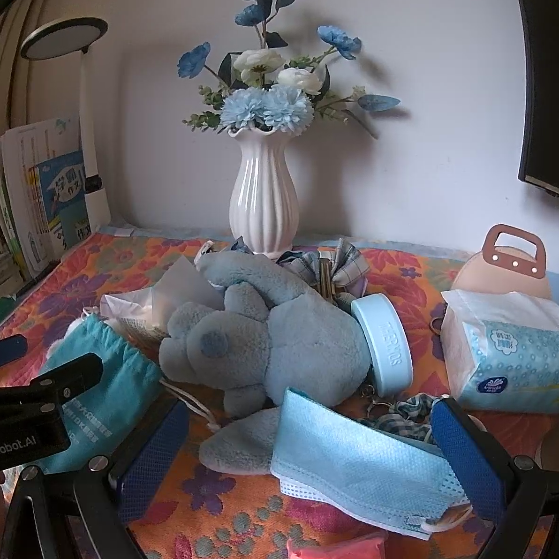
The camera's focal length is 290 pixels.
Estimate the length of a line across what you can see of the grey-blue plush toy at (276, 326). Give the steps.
Physical span ~ 9.9 cm
Edge pixels: (226, 410), (304, 281)
Apparent span = sqrt((304 - 226)**2 + (410 - 281)**2) = 151 px
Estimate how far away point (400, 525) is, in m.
0.098
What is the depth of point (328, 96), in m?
0.317
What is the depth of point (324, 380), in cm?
16.4
